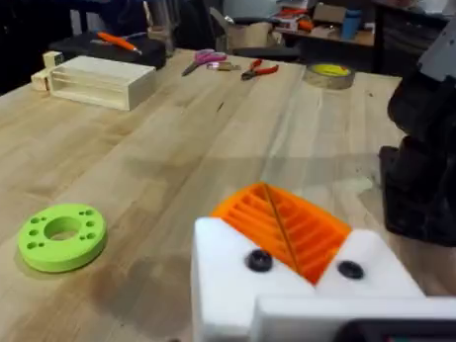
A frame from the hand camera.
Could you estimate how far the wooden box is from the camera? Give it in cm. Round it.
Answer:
about 68cm
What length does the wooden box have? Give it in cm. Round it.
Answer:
about 21cm
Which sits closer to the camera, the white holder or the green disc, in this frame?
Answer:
the white holder
